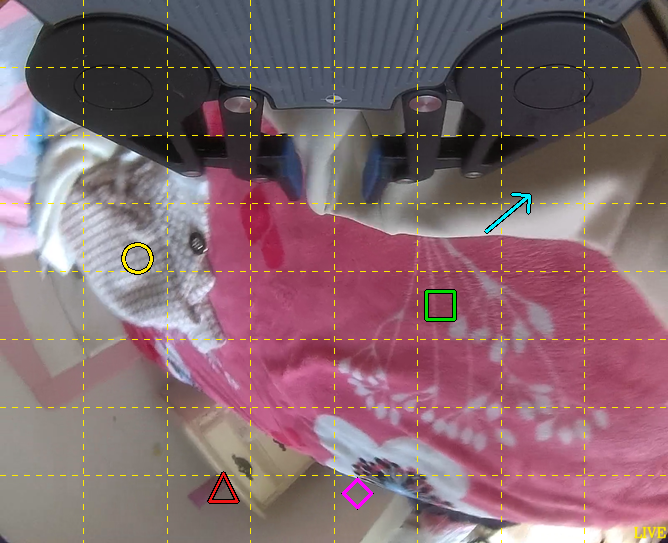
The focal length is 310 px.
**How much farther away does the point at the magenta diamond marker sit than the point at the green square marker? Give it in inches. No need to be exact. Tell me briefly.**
34 inches behind.

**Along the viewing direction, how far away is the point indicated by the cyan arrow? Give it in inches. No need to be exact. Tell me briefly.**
About 4 inches.

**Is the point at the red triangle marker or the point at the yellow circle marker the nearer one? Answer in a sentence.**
The point at the yellow circle marker is closest.

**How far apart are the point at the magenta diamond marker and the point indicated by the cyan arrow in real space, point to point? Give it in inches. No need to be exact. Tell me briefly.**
About 52 inches, straight-line.

